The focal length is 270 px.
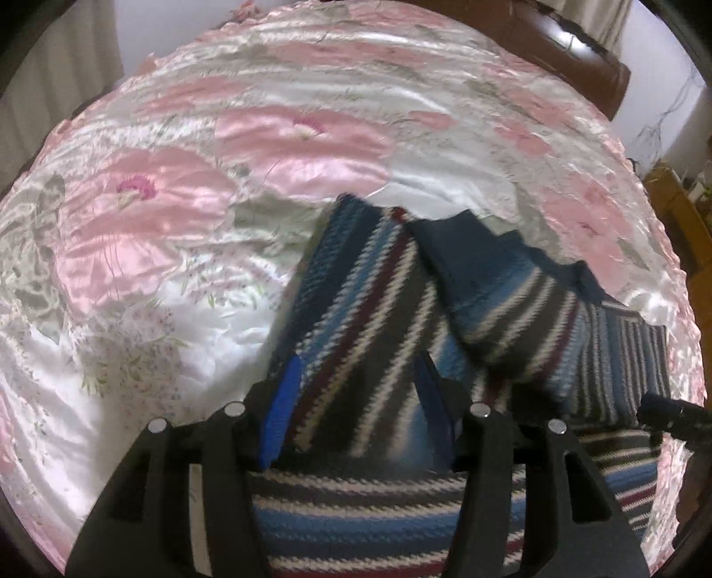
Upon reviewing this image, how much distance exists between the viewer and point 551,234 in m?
0.297

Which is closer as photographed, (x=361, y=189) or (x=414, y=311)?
(x=414, y=311)

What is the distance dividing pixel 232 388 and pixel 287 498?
7.1 centimetres

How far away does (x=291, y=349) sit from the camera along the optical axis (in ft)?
0.485

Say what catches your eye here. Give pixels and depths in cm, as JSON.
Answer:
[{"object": "pink floral satin bedspread", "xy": [178, 222], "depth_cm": 17.9}, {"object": "sleeve", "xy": [356, 311], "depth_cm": 16.7}]

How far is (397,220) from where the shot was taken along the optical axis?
213mm

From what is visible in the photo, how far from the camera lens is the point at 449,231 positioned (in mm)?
220

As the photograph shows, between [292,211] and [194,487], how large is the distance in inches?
8.24

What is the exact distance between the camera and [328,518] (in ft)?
0.365

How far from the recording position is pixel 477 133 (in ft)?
1.198

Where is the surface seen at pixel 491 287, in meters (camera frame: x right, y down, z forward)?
(0.103, -0.004, 0.193)

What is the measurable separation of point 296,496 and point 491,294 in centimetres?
18.9

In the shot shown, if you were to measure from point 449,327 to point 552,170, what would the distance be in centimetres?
45.5

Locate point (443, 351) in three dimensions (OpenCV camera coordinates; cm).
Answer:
(5.7, 3.8, 17.2)

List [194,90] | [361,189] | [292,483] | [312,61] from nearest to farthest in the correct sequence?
[292,483] < [361,189] < [194,90] < [312,61]

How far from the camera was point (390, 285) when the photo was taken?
183 millimetres

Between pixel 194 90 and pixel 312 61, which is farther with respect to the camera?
pixel 312 61

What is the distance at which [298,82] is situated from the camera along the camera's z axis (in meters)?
0.321
